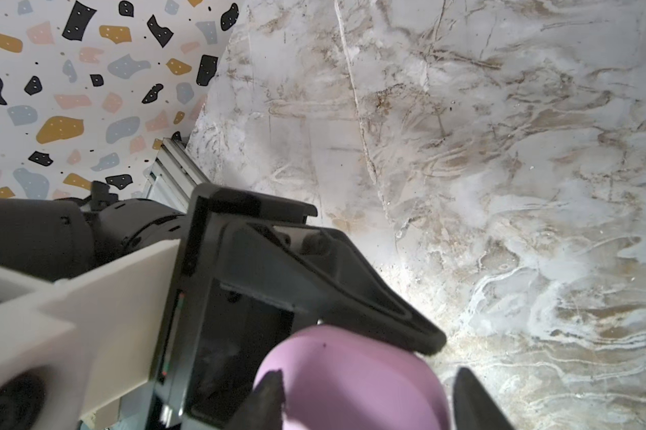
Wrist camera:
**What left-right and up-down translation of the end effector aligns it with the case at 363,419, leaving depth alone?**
0.0 inches to the left / 0.2 inches down

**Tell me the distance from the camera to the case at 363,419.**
3.6 inches

